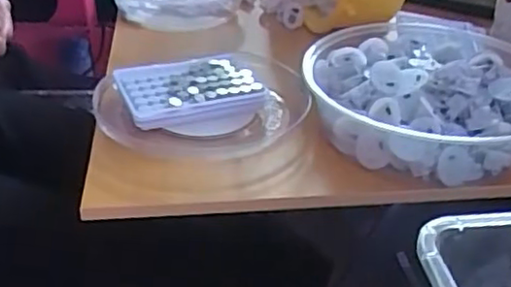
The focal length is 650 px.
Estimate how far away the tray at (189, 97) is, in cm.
60.6
